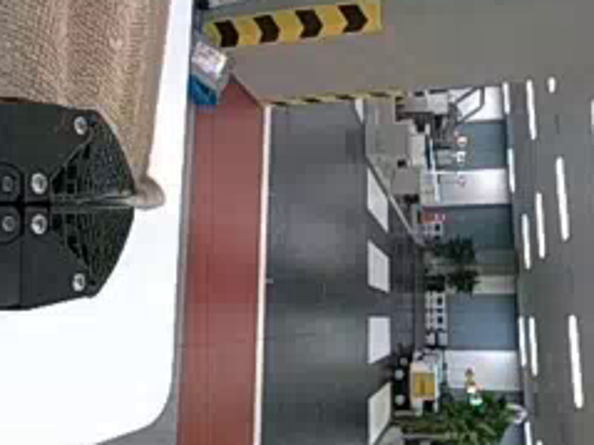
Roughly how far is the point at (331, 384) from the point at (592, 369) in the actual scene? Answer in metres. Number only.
4.03
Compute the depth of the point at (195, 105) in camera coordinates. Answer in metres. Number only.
2.33
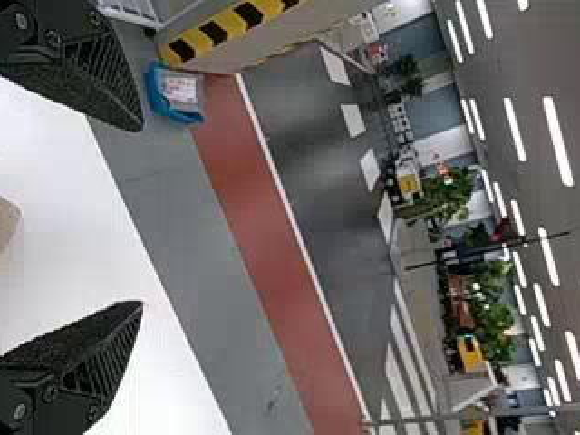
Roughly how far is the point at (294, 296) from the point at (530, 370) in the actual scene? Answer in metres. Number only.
14.54
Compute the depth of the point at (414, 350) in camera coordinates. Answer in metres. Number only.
5.85
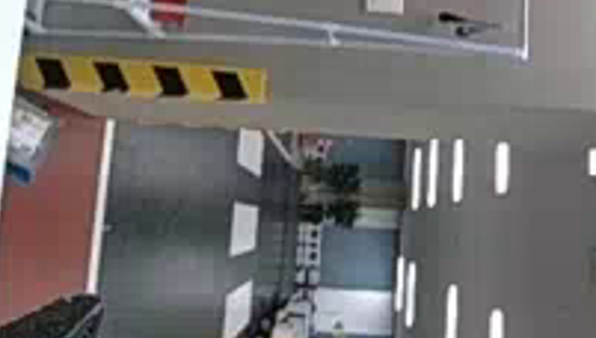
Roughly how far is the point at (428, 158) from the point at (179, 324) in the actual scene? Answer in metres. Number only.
7.67
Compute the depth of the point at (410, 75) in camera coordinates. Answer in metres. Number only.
2.01
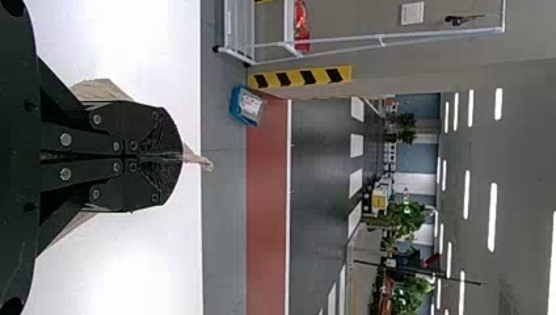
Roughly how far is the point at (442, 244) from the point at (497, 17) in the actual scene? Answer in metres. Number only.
11.33
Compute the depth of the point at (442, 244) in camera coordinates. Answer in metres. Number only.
10.76
